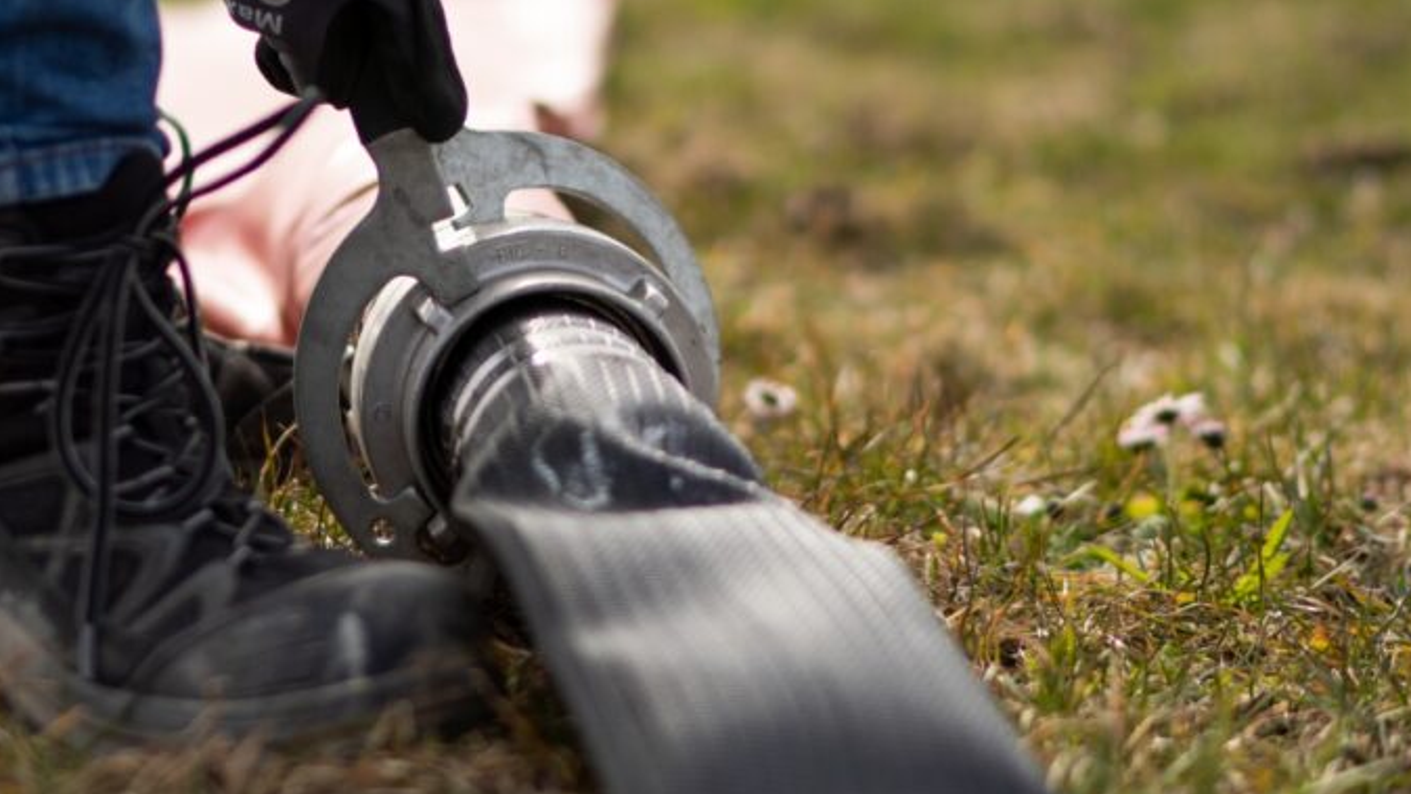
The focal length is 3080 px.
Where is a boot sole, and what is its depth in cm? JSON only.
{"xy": [95, 709], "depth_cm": 118.6}
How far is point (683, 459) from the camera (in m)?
1.254
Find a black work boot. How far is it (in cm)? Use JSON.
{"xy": [105, 499], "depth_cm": 122.6}
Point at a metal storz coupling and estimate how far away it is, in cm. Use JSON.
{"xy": [469, 292], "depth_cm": 138.2}
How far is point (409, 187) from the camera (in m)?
1.415
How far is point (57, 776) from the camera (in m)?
1.168
